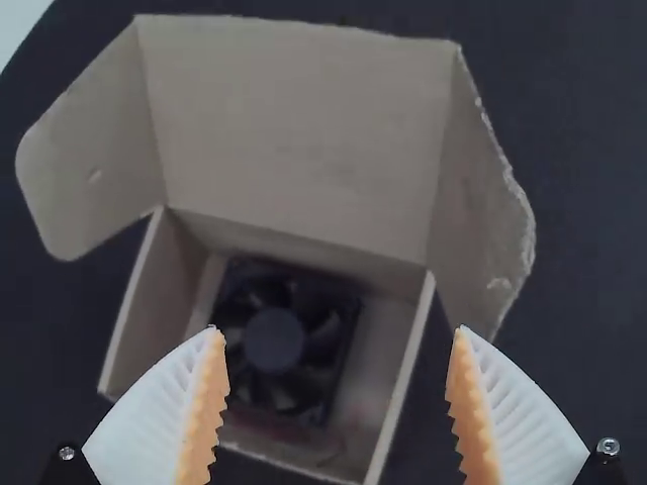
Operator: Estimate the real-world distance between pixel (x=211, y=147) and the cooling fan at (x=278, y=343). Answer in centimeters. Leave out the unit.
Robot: 13.7
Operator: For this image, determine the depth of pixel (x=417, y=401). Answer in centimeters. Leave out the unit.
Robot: 36.9
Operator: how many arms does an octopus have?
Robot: Eight
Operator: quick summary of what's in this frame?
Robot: An open cardboard box with a black cooling fan in it sits on a dark surface, with two white and orange gripper fingers at the bottom of the view.
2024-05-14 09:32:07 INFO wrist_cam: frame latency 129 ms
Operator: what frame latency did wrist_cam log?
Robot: 129 ms
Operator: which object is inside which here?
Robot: The black fan is inside the open cardboard box.
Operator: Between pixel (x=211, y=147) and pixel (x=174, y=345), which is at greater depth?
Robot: pixel (x=174, y=345)
